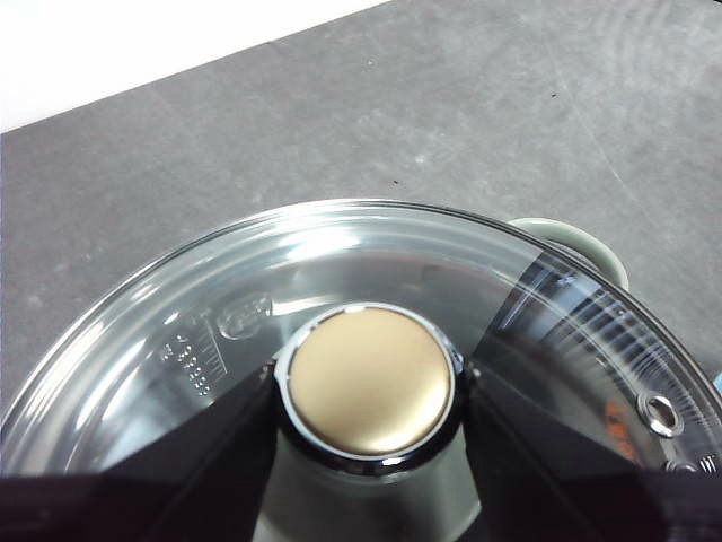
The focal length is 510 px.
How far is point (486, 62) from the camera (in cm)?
58.6
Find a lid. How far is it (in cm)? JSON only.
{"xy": [217, 309], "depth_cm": 18.1}
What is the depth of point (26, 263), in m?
0.40
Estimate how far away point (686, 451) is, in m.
0.15
